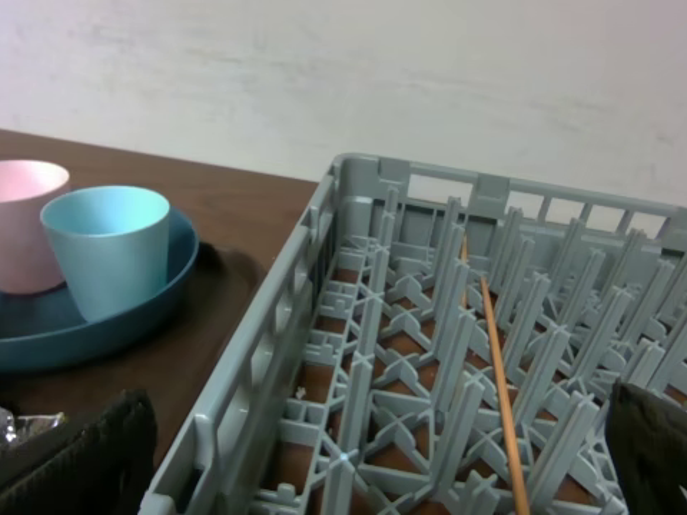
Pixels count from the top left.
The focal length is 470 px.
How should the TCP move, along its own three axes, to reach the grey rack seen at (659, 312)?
right 26.4 centimeters; down 15.4 centimeters; forward 29.6 centimeters
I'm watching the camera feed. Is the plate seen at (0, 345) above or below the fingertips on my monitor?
above
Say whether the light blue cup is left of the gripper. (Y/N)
Y
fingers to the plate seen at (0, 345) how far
around 25.3 centimeters
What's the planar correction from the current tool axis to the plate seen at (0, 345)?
left 20.1 centimeters; down 7.7 centimeters
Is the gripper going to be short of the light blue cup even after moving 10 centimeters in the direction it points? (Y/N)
Y
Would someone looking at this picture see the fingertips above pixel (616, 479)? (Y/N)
Y
